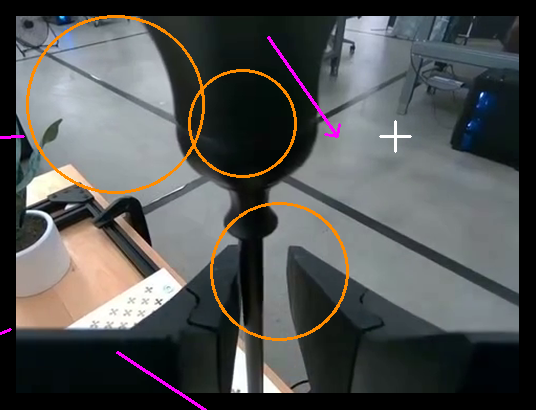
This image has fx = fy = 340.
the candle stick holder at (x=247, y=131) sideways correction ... 0.3 inches left
